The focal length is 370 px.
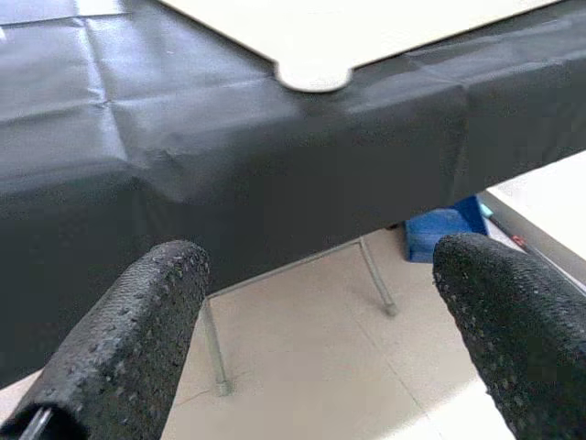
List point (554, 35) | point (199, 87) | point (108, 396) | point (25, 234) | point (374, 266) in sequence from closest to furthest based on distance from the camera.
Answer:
point (108, 396)
point (25, 234)
point (199, 87)
point (554, 35)
point (374, 266)

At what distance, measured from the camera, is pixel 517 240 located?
1.155 meters

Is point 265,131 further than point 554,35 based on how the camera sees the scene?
No

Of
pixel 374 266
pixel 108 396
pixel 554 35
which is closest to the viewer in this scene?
pixel 108 396

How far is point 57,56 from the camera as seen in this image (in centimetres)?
30.7

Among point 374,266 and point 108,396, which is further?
point 374,266

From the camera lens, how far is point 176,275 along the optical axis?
8.0cm

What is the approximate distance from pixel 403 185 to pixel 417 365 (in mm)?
696

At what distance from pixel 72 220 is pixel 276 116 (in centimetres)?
13.5

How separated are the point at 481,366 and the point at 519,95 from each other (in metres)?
0.304

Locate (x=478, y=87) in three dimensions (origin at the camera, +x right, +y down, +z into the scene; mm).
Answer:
(143, -104, 292)

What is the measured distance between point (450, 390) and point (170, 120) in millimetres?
853

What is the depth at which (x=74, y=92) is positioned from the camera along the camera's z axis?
26.3 cm

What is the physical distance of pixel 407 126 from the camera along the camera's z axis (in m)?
0.275

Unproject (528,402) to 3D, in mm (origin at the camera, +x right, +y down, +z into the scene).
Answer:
(42, 33, 66)

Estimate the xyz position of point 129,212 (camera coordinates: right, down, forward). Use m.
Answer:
(-0.096, -0.005, 0.214)

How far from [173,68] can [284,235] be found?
0.530 feet

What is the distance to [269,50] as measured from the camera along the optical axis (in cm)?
31.1

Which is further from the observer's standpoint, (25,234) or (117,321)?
(25,234)

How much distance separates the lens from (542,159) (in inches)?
14.64

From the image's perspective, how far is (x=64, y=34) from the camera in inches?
13.58

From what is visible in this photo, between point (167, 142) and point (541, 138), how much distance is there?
338mm

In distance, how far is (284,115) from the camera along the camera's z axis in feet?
0.809
